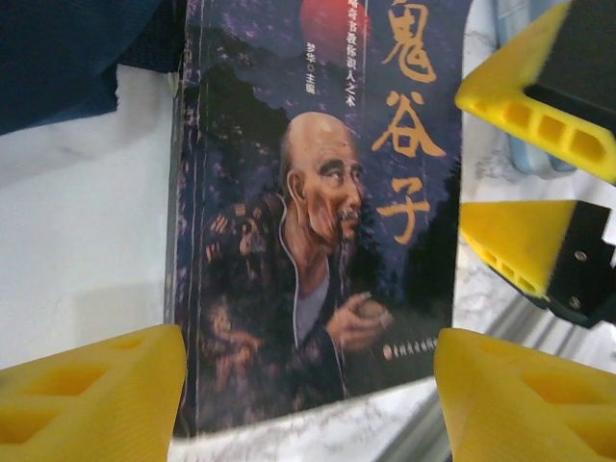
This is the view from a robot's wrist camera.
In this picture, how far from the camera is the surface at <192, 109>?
It's 5 in away.
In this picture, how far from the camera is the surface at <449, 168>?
It's 8 in away.
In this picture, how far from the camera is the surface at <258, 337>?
It's 5 in away.
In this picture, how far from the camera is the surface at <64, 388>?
It's 3 in away.
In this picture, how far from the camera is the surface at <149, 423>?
It's 3 in away.
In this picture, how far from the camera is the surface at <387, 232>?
It's 7 in away.
